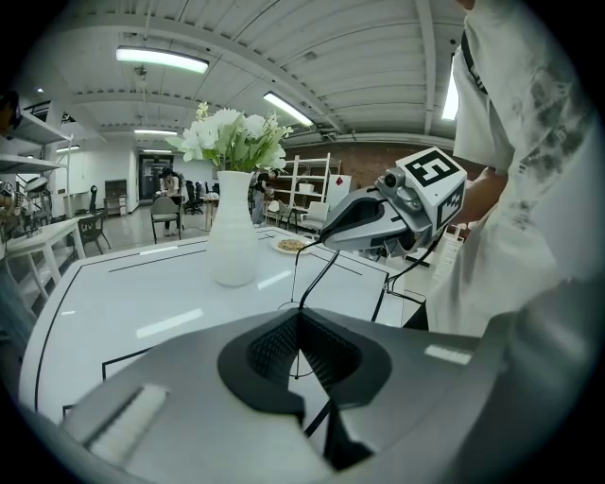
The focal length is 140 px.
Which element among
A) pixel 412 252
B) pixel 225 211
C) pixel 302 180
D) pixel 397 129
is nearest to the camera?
pixel 412 252

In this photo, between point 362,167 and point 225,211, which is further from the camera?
point 362,167

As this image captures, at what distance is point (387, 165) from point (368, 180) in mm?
572

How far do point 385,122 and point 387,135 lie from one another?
1.009 ft

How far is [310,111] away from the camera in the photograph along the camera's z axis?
8.371ft

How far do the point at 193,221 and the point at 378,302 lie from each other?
4433 mm

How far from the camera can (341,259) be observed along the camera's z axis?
0.439 m

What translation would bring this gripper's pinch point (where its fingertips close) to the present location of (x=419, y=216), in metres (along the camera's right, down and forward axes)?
(0.135, -0.080, 0.026)

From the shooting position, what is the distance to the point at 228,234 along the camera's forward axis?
8.46 inches

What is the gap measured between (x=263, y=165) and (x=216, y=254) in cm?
17.6

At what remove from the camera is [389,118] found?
2.093 m

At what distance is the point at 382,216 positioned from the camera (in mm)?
161

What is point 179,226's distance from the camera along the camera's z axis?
2208 mm

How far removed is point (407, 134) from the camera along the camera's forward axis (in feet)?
7.262

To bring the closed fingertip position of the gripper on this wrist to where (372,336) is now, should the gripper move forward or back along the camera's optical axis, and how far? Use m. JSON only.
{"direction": "back", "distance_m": 0.051}

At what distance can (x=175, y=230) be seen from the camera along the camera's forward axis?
2.642 meters

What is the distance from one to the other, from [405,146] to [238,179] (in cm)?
403.7

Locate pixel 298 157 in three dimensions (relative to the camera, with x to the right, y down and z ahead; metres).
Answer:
(0.024, -2.280, 3.649)

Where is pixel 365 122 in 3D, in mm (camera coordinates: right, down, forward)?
(1575, -2704, 2555)

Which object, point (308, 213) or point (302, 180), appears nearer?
point (308, 213)

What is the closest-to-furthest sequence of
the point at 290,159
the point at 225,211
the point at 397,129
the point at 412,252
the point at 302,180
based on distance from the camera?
the point at 412,252
the point at 225,211
the point at 397,129
the point at 302,180
the point at 290,159

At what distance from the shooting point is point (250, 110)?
2589 mm

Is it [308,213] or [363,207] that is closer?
[363,207]

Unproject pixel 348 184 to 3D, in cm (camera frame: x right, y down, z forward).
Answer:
(112.6, -119.7, 292.6)

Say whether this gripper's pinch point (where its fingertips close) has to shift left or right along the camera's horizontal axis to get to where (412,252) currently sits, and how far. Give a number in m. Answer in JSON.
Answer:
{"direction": "right", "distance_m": 0.147}

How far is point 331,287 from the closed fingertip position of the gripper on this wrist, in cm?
20.0

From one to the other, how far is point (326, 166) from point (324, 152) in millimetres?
1006
